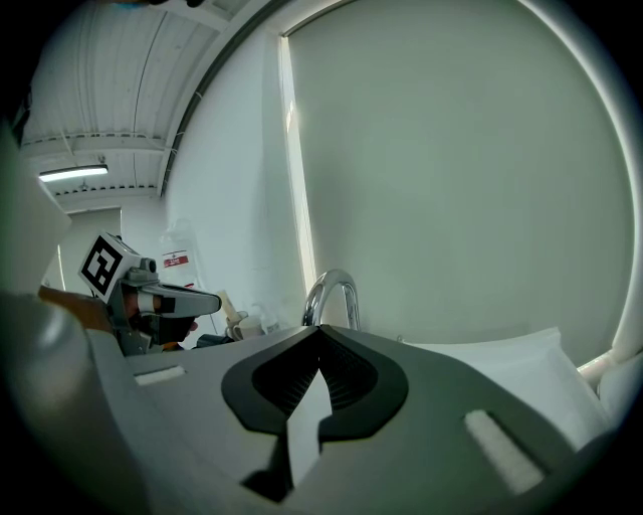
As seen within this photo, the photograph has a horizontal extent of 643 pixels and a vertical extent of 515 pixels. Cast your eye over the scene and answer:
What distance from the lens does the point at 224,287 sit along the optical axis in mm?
737

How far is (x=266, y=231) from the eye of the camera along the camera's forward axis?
473 mm

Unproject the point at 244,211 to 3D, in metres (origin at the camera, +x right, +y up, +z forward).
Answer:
(-0.299, 0.153, 0.539)

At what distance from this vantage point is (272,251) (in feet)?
1.526

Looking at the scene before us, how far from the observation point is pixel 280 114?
494 millimetres

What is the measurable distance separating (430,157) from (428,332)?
519 millimetres

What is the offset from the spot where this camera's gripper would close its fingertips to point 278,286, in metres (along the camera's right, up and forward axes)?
(-0.133, -0.059, 0.364)

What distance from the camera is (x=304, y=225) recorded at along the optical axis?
0.572 metres

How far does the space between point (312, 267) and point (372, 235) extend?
0.823ft

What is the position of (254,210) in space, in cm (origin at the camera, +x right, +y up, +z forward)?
(-23.7, 14.3, 49.9)

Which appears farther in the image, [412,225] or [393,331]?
[393,331]

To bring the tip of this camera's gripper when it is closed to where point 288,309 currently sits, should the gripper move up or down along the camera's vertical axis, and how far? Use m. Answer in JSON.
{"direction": "down", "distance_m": 0.143}

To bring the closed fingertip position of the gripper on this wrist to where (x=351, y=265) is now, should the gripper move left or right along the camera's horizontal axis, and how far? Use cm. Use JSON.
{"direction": "right", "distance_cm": 10.4}

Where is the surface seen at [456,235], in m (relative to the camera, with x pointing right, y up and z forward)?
(0.361, 0.042, 0.329)

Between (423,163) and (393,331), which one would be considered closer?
(423,163)

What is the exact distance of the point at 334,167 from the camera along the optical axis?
488 millimetres

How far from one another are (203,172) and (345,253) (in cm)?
107.0

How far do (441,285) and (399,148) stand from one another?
416 mm

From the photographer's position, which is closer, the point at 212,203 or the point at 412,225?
the point at 412,225

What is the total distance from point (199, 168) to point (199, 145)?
25.4 cm

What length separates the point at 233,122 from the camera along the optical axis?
57.4cm

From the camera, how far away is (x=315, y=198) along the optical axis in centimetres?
54.1

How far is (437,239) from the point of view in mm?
358

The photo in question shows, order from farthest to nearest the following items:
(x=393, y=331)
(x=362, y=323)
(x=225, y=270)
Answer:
1. (x=225, y=270)
2. (x=362, y=323)
3. (x=393, y=331)

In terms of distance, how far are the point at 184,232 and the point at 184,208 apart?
33.6cm

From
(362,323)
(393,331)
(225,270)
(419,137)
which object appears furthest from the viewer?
(225,270)

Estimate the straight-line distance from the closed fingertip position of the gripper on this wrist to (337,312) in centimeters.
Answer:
48.8
